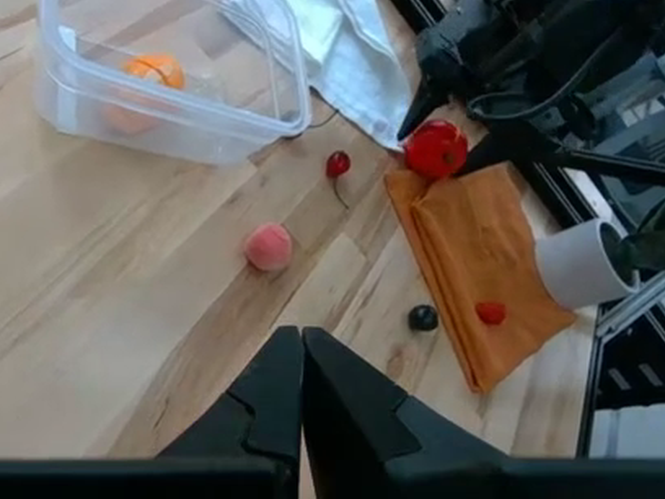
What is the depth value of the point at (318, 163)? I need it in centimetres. 47.8 centimetres
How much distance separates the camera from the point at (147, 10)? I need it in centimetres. 40.2 centimetres
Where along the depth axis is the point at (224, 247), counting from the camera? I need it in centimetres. 37.5 centimetres
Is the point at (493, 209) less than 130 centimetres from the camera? Yes
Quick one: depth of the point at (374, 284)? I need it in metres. 0.471 metres
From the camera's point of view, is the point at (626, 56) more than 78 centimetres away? No
